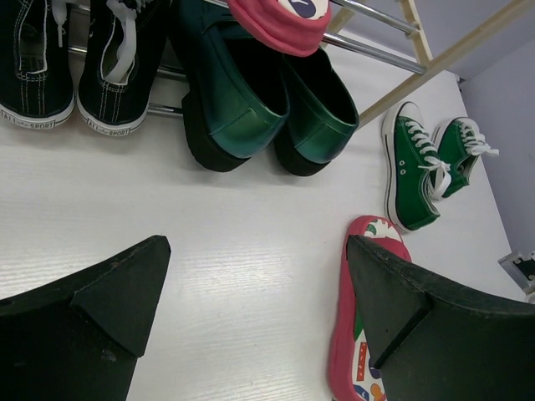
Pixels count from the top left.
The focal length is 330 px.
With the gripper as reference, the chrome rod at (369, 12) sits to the right.
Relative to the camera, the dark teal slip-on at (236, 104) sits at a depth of 31 cm.
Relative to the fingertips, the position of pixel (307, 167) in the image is higher.
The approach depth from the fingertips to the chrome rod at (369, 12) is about 30 cm.
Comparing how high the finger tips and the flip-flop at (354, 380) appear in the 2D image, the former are higher.
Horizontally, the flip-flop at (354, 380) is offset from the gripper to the right.
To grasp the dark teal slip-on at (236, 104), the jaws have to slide left.
